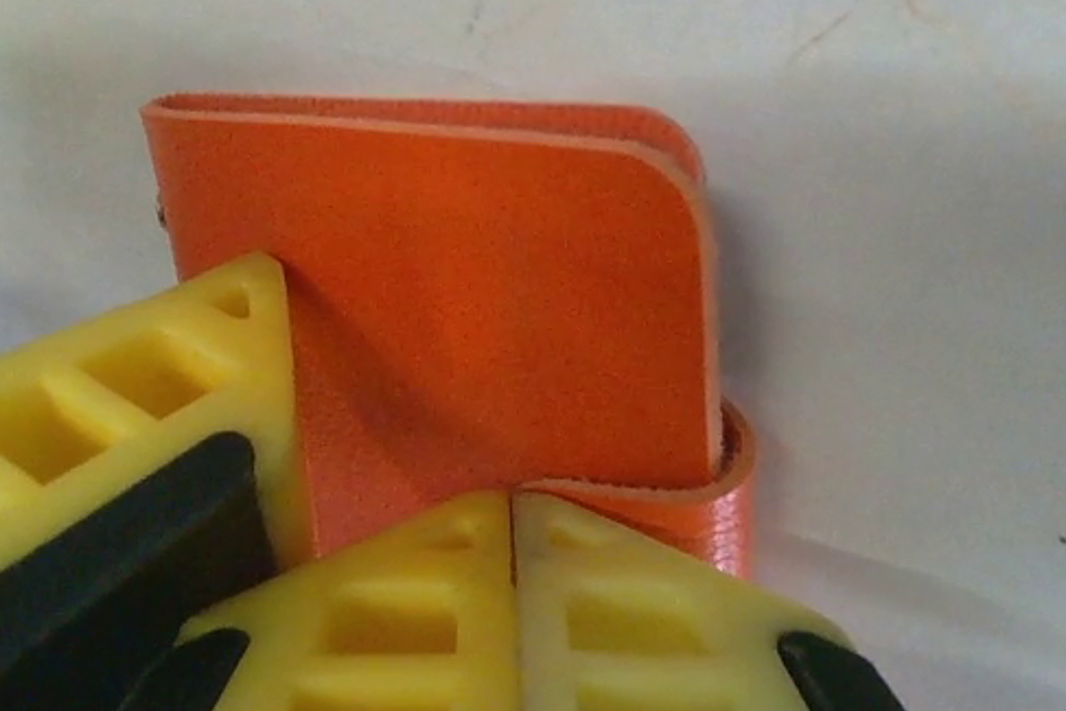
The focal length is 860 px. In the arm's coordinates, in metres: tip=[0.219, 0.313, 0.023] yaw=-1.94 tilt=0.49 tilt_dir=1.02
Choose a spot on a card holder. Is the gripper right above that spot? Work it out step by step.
Card holder: pixel (465, 285)
Going straight down, the gripper lands at: (568, 466)
Offset right in the picture: about -0.008 m
Offset up in the picture: about 0.027 m
Picture right, in the arm's axes = (cos(yaw), sin(yaw)) = (cos(-1.94), sin(-1.94)) = (-0.361, -0.933)
Picture up, in the arm's axes = (-sin(yaw), cos(yaw)) = (0.933, -0.361)
Move = offset right * picture right + offset up * picture up = -0.008 * (-0.361, -0.933) + 0.027 * (0.933, -0.361) = (0.028, -0.002) m
New position = tip + move = (0.219, 0.313) + (0.028, -0.002) = (0.247, 0.311) m
Length of the move = sqrt(0.028^2 + (-0.002)^2) = 0.028 m
Lined up (within 0.02 m)? 0.028 >= 0.02, so no
